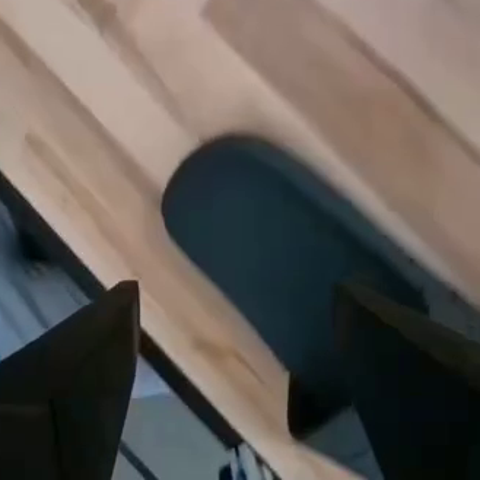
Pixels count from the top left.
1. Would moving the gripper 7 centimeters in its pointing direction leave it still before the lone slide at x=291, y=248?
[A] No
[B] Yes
B
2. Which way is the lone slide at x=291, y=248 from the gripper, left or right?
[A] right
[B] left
A
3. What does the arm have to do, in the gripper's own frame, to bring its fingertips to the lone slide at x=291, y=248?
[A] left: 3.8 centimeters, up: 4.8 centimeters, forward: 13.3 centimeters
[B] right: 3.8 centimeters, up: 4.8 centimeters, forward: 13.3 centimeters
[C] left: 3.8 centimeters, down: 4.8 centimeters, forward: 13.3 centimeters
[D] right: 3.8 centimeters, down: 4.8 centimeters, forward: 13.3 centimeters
D
